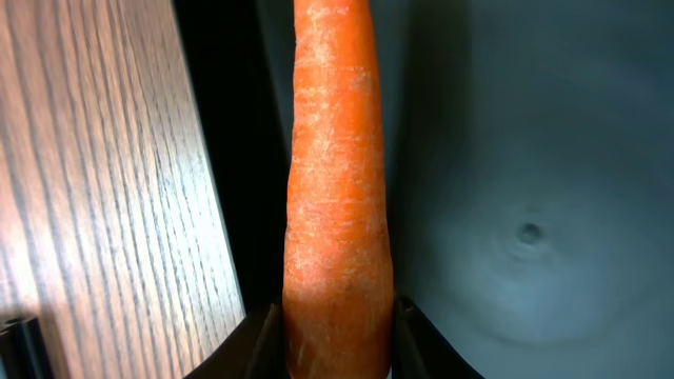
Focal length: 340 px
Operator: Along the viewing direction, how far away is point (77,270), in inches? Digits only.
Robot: 6.4
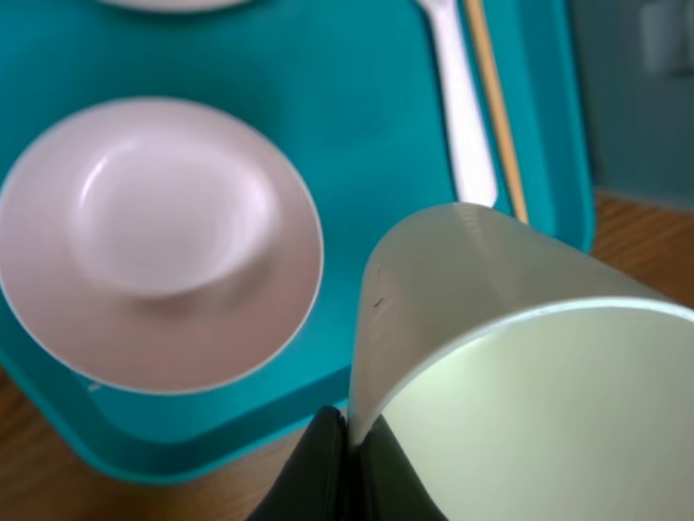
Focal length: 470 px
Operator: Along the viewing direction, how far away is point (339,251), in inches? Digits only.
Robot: 9.8
